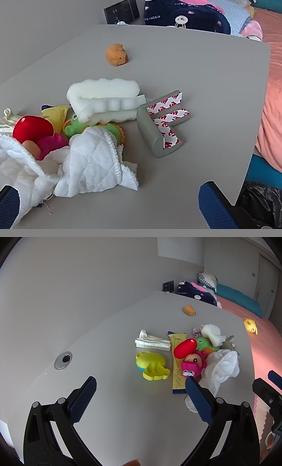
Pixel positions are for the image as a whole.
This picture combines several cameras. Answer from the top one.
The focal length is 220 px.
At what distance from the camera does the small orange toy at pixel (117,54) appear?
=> Around 37.7cm.
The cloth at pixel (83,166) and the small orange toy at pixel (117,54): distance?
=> Around 25.7cm.
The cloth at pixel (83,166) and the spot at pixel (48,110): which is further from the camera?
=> The spot at pixel (48,110).
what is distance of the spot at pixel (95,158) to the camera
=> Around 17.0cm.
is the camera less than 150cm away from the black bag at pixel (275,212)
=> Yes.
